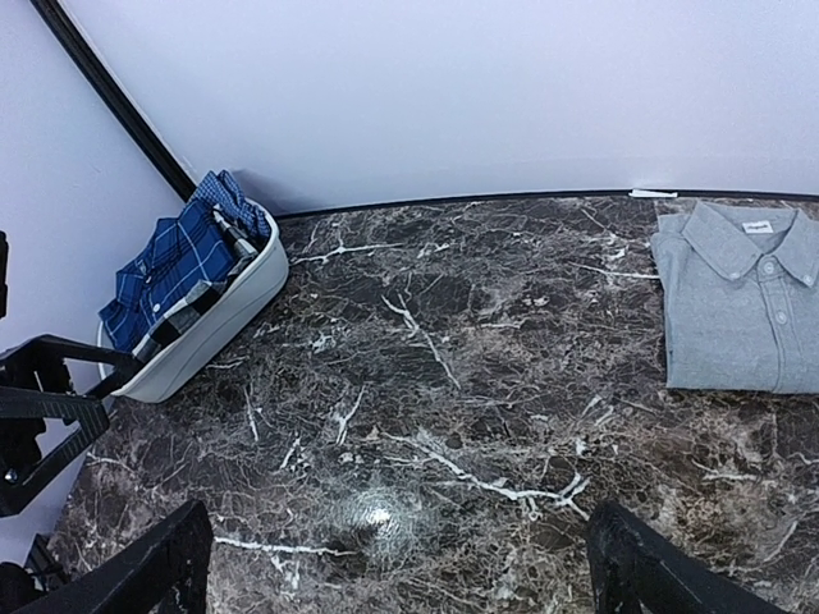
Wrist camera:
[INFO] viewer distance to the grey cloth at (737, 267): 33.1 cm
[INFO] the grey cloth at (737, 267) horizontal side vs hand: right
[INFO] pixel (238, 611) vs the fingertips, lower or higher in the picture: lower
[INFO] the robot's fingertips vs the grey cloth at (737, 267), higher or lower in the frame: lower
